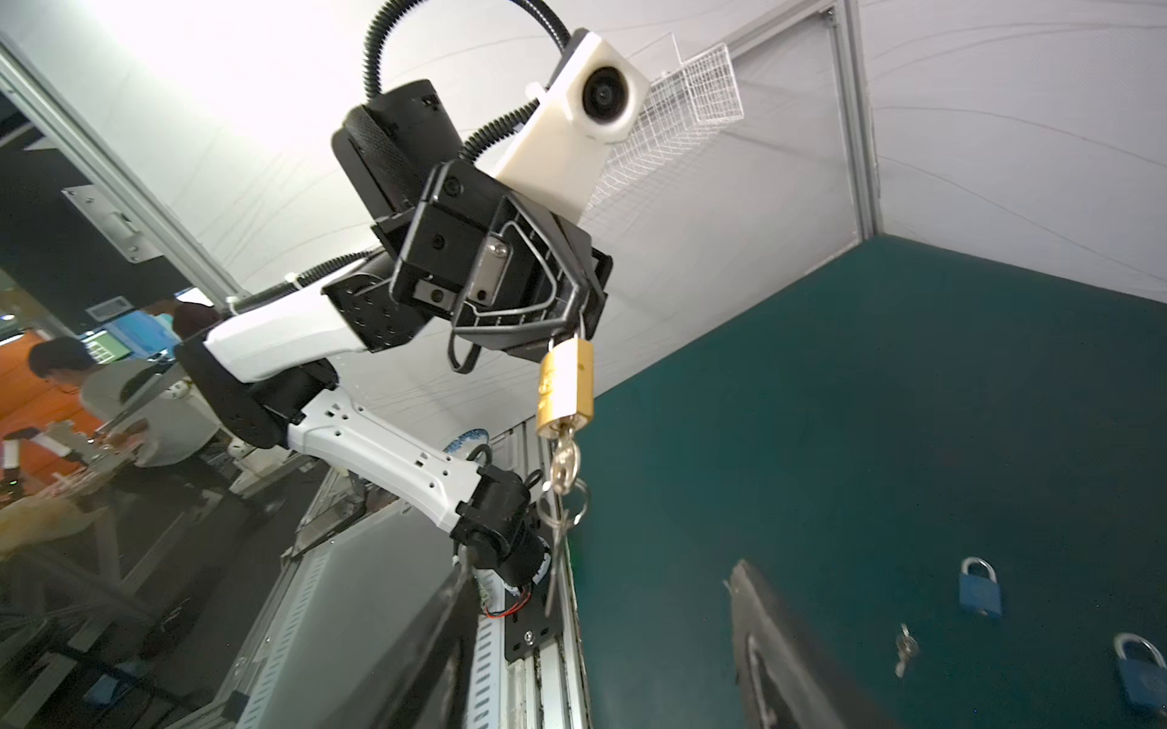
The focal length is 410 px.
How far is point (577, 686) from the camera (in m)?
0.41
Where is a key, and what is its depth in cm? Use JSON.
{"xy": [905, 644], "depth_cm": 32.7}
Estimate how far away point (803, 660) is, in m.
0.07
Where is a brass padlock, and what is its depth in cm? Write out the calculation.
Location: (569, 362)
Edge pixels: (565, 341), (565, 423)
Size in the image = 423 - 341 = 82 px
True size ~ 2.5 cm
Depth = focal length * true size / size in the image = 410 * 2.5 / 82 = 12.5 cm
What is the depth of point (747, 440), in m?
0.55
